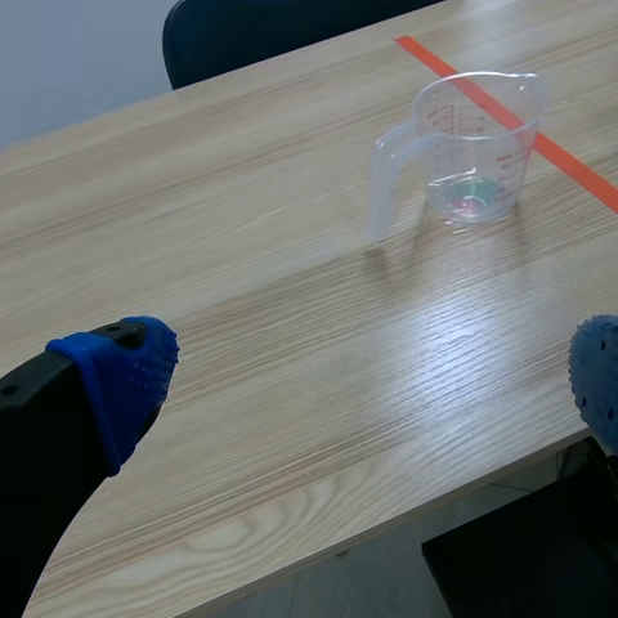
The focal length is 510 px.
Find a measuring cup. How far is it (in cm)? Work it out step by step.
Position in the image: (471, 155)
Edge pixels: (371, 166), (534, 137)
Size in pixels = √((534 − 371)² + (166 − 137)²) = 166 px
Real size ≈ 11.3 cm
Depth = focal length × real size ÷ size in pixels = 510 × 11.3 ÷ 166 = 34.7 cm
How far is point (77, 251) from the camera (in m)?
0.460
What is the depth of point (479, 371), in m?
0.320
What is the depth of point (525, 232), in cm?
38.9
